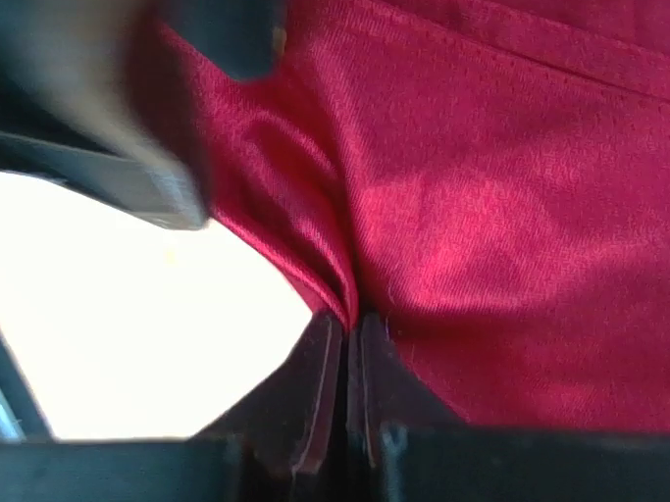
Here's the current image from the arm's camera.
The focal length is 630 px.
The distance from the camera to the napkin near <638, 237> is 5.3 inches.
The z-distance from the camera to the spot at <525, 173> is 5.4 inches.
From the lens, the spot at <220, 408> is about 7.4 inches away.
